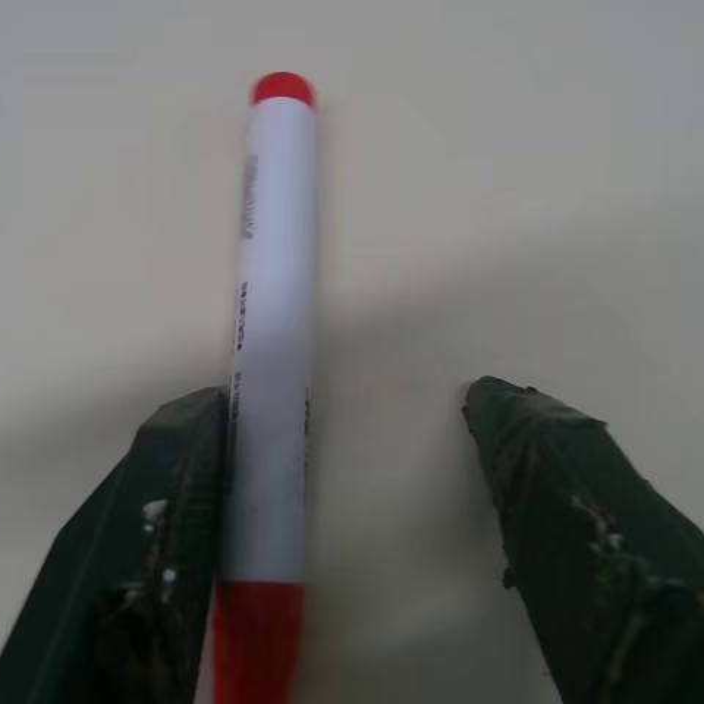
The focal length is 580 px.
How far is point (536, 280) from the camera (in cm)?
11.6
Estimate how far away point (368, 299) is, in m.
0.116
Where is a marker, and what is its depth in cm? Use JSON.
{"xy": [261, 587], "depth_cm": 8.9}
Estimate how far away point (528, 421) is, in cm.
8.0
